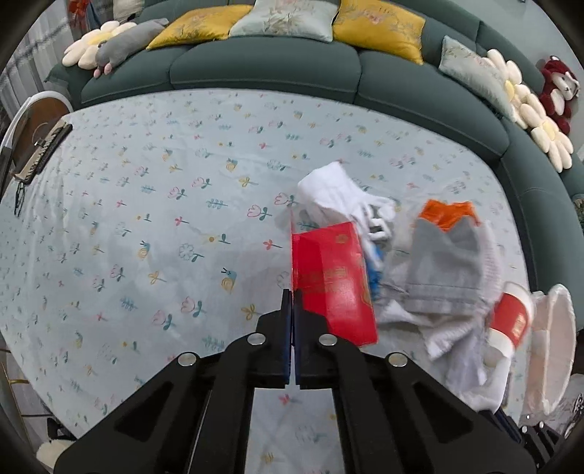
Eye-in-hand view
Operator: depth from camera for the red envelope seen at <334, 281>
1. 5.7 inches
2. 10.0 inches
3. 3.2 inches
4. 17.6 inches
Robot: 1. 5.7 inches
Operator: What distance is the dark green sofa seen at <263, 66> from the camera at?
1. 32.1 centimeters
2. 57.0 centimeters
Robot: 2. 57.0 centimeters
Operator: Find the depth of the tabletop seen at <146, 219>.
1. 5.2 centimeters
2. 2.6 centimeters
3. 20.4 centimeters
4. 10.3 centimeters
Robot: 3. 20.4 centimeters
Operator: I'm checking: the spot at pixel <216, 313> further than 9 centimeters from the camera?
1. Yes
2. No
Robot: 1. Yes
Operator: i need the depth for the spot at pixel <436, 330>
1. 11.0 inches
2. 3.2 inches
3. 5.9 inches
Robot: 3. 5.9 inches
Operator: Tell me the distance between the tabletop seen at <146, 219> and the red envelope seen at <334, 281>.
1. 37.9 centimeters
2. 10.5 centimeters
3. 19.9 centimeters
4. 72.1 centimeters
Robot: 3. 19.9 centimeters
